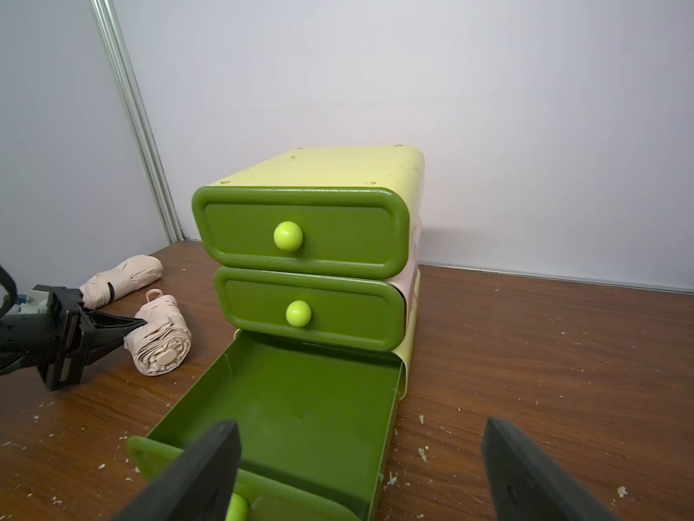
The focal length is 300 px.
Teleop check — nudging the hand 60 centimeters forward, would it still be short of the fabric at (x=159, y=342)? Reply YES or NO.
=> NO
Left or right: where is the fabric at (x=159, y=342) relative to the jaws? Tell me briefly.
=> Left.
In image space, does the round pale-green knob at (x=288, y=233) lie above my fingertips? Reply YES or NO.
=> YES.
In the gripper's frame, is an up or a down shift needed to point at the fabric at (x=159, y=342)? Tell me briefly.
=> Move the gripper down.
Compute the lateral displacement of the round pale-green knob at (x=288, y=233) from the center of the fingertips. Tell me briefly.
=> From here, 4.9 centimeters left.
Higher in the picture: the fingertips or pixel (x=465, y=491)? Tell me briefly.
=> In the picture, the fingertips appear higher than pixel (x=465, y=491).
